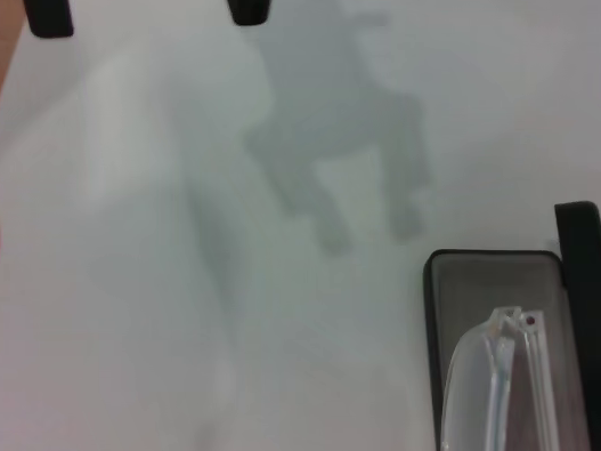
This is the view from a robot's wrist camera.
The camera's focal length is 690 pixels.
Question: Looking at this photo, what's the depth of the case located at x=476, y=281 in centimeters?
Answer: 32.9 cm

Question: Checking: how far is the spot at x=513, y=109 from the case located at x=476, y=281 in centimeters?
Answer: 11.1 cm

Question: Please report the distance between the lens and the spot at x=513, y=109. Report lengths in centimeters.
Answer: 38.3 cm

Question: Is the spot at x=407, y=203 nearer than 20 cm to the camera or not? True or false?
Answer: false

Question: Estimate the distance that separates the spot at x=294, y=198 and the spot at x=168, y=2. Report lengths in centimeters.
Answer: 14.3 cm

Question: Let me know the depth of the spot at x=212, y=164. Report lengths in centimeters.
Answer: 36.2 cm

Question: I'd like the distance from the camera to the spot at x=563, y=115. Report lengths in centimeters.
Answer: 38.3 cm

